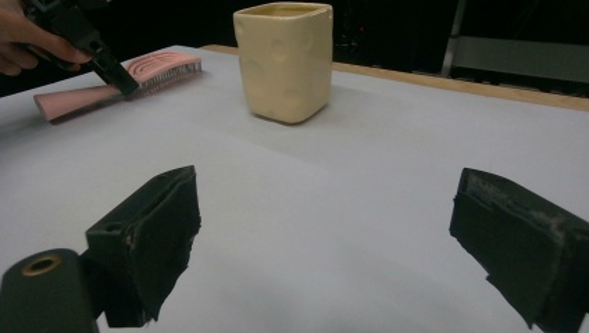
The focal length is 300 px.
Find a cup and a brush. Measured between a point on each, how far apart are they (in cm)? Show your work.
Cup: at (284, 58), depth ≈ 28.5 cm
Brush: at (164, 64), depth ≈ 43.5 cm
Difference across the image ≈ 18.4 cm
Depth difference = 43.5 - 28.5 = 15.0 cm
Distance = sqrt(difference across the image^2 + depth difference^2) = sqrt(18.4^2 + 15.0^2) = 23.7 cm
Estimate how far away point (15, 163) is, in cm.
30.1
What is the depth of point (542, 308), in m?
0.06
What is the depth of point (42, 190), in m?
0.26
